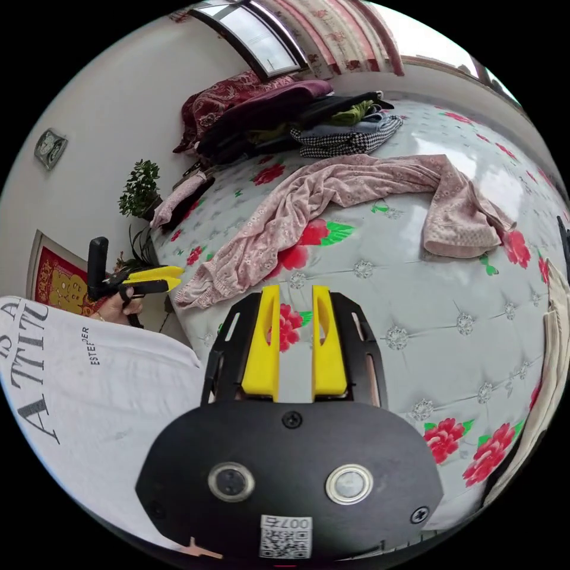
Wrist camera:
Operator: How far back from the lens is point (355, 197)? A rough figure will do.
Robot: Seen from the camera, point (355, 197) lies at a depth of 29cm.
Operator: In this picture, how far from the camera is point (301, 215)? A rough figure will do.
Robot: The estimated depth of point (301, 215) from the camera is 32cm.
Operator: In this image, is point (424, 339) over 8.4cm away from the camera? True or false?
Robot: true
